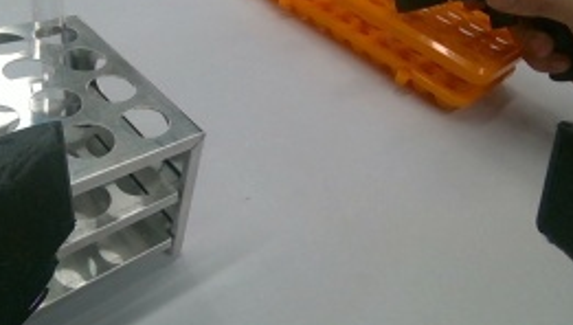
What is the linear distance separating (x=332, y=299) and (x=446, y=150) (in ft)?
0.557

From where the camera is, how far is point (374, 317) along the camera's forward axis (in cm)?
23.4

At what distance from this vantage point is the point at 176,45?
362 millimetres

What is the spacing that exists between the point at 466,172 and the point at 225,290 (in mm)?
202

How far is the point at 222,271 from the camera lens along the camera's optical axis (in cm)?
22.8

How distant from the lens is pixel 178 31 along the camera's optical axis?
0.378m

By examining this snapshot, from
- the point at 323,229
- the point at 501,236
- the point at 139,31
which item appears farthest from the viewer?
the point at 139,31

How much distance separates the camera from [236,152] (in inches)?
11.47

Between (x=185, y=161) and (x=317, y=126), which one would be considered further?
(x=317, y=126)

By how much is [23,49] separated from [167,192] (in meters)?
0.088

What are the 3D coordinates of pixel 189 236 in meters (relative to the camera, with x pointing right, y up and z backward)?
(-0.048, -0.036, -0.237)

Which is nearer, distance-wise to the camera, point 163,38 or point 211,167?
point 211,167

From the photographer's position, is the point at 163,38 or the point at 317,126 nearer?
the point at 317,126

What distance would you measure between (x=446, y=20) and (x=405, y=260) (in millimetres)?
242

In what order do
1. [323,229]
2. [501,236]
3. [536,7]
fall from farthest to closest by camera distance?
[536,7], [501,236], [323,229]

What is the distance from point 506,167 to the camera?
359 mm

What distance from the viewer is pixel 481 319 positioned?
25.0 cm

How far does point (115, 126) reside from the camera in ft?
0.559

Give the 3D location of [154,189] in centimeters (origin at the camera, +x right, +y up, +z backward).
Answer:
(-5.4, -1.1, -19.3)

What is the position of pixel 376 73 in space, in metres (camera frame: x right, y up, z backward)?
(0.076, 0.077, -0.410)

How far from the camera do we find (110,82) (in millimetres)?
200

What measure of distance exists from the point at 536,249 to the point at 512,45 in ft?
0.616

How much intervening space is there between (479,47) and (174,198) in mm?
297
